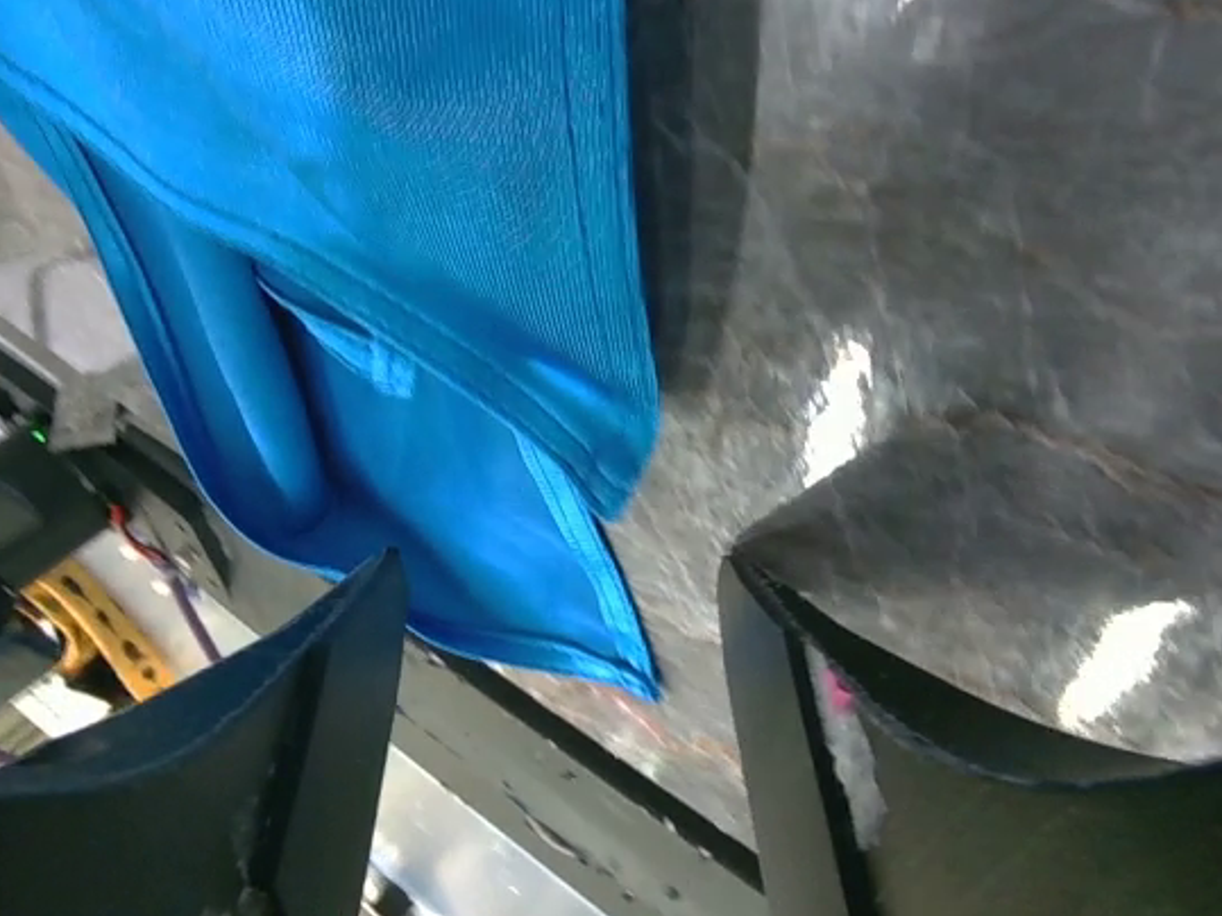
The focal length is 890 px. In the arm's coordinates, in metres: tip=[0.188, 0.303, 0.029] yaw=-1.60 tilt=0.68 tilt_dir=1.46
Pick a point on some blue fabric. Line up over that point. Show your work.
Blue fabric: pixel (334, 132)
Spot straight below the gripper: (630, 507)
Gap right in the image ~ -0.041 m
Gap up in the image ~ 0.065 m
Image right, in the arm's axes = (cos(yaw), sin(yaw)) = (cos(-1.60), sin(-1.60)) = (-0.029, -1.000)
Image up, in the arm's axes = (-sin(yaw), cos(yaw)) = (1.000, -0.029)
Move = gap right * image right + gap up * image up = -0.041 * (-0.029, -1.000) + 0.065 * (1.000, -0.029) = (0.066, 0.039) m
Target = tip + move = (0.188, 0.303) + (0.066, 0.039) = (0.254, 0.342) m
Distance to move = sqrt(0.066**2 + 0.039**2) = 0.077 m
Already lined up (within 0.02 m)? 0.077 >= 0.02, so no
